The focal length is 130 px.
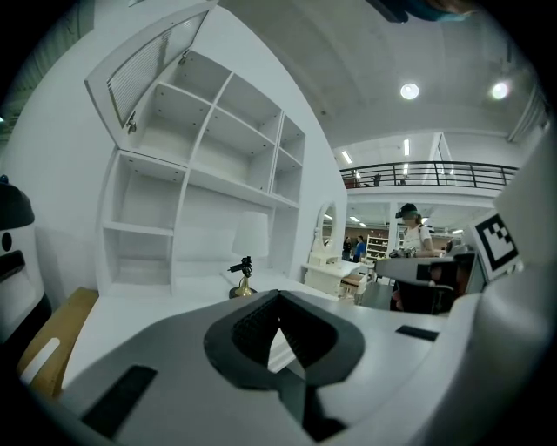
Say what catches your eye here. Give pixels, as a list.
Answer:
- table lamp (245,259)
- desk (130,300)

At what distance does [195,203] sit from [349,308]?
0.81 meters

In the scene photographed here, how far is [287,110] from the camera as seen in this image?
113.3 centimetres

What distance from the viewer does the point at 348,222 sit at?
18.440ft

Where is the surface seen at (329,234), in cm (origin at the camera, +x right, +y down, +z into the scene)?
(84.1, 17.4, 207.5)

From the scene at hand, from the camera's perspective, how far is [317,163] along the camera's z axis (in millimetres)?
1579

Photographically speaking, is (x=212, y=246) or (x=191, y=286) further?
(x=212, y=246)

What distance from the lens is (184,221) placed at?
2.079ft

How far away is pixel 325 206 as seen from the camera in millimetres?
1692

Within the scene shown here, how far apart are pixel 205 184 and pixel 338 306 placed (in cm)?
73.4

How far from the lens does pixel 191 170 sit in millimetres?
443

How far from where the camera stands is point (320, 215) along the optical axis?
164.8 cm

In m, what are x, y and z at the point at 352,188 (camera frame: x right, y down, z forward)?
(2.547, -1.218, 4.055)

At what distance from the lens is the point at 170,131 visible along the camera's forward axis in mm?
497

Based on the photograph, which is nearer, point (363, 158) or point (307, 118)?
point (307, 118)

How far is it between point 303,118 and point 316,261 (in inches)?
68.36

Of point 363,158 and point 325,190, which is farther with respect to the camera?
point 363,158

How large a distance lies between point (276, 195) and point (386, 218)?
20.976ft
